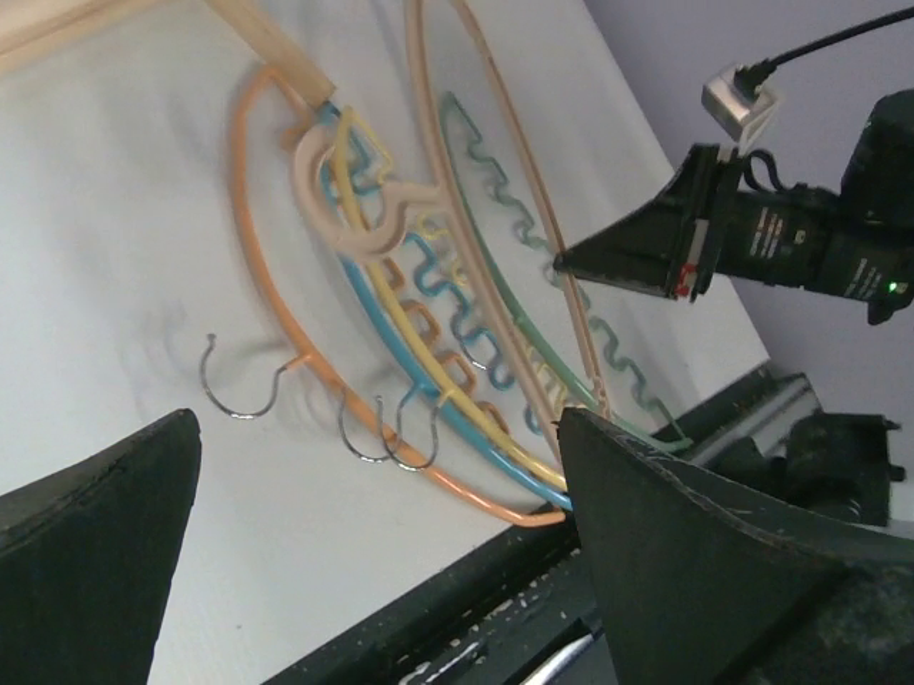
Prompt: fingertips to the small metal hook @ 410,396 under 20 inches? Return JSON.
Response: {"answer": true}

